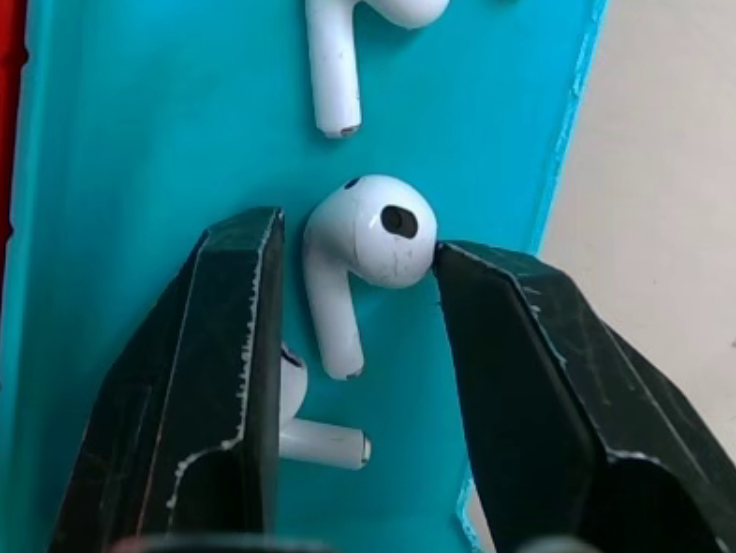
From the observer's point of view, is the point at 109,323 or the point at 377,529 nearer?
the point at 109,323

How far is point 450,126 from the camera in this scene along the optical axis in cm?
10.5

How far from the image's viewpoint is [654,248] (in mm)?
122

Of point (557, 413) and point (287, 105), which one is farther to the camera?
point (287, 105)

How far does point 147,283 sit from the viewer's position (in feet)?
0.302

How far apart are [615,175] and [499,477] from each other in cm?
5.6

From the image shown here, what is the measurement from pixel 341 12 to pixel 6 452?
0.064 m

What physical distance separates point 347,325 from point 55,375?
0.038 metres

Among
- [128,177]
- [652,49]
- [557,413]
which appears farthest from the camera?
[652,49]

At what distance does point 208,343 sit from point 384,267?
32 millimetres

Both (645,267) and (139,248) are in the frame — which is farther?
(645,267)

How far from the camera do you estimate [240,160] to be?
9.2cm

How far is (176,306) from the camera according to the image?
71 millimetres

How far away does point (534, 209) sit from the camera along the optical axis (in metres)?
0.114

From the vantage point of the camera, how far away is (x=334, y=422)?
4.27 inches

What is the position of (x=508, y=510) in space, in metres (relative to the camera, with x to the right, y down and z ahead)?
(0.014, 0.024, 0.079)

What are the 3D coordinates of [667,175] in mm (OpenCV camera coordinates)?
(47, -16, 118)

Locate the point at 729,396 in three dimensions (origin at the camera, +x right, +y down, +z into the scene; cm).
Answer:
(6.5, 2.1, 13.9)

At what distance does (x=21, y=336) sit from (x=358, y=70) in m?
0.054

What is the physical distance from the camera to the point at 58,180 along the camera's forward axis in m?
0.081

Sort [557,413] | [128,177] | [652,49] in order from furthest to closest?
1. [652,49]
2. [128,177]
3. [557,413]

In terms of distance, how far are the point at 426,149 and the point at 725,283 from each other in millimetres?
61

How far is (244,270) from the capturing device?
76 millimetres
